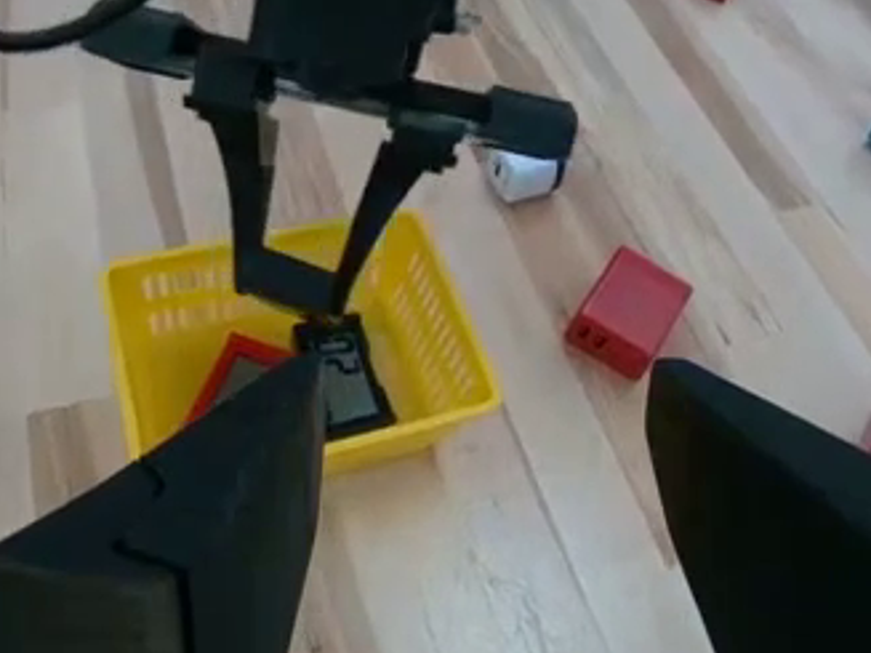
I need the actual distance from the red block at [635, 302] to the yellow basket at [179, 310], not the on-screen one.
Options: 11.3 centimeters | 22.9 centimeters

22.9 centimeters

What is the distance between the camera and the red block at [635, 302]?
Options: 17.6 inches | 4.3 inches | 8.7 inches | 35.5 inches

17.6 inches

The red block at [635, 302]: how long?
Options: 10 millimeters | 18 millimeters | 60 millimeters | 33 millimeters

60 millimeters

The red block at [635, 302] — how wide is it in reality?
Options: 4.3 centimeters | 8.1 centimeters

4.3 centimeters

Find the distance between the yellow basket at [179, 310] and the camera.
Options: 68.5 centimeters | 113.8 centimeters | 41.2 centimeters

41.2 centimeters

